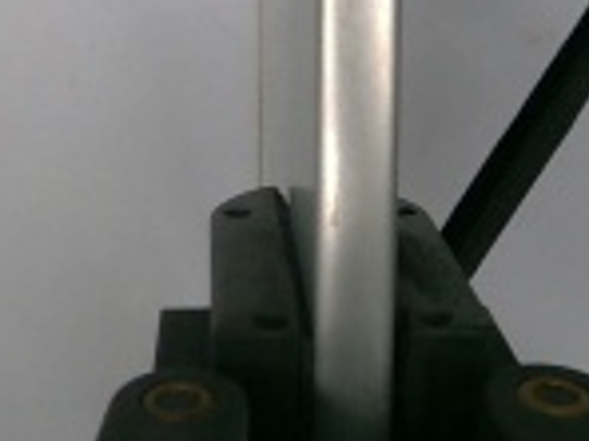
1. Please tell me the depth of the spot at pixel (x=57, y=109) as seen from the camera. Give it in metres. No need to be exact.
About 0.27 metres
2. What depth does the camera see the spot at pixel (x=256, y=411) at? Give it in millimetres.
About 77 millimetres
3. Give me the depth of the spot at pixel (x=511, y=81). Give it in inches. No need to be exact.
About 11 inches
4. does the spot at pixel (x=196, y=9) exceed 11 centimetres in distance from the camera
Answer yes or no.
Yes
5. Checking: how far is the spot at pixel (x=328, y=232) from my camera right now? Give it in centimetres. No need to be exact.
About 7 centimetres
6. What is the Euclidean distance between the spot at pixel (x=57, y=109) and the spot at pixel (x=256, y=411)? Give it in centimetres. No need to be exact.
About 22 centimetres
